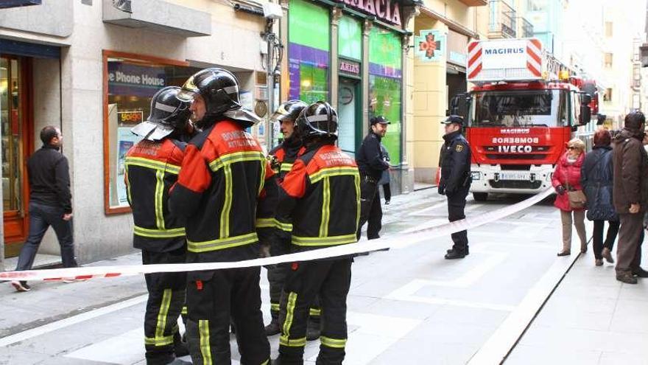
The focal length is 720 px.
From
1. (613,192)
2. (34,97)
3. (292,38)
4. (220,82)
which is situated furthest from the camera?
(292,38)

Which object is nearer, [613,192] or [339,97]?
[613,192]

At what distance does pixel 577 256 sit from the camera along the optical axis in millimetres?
9680

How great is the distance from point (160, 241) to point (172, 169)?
520mm

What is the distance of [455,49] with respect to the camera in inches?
985

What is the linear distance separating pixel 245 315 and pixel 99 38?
6554 mm

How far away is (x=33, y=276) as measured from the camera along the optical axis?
427 centimetres

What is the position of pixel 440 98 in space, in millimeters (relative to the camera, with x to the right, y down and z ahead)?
(3741, -2691, 23156)

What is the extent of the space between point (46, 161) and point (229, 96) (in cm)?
447

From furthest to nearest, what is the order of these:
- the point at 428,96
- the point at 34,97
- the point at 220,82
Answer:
the point at 428,96
the point at 34,97
the point at 220,82

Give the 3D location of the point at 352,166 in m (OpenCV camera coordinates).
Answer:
(0.19, -0.11, 4.73)

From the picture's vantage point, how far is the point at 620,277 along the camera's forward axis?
26.5 ft

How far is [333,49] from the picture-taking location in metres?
16.2

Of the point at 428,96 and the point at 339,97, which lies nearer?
the point at 339,97

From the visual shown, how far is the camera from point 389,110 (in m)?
19.4

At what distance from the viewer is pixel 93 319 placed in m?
6.60

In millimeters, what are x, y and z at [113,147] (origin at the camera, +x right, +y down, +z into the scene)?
(-2920, -489, 10000)

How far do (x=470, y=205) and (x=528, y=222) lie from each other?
3089 mm

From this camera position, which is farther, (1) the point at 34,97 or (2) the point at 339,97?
(2) the point at 339,97

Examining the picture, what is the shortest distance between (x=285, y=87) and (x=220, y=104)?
1023cm

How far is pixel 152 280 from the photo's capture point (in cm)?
486

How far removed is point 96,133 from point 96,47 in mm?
1124

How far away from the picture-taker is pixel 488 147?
16703mm
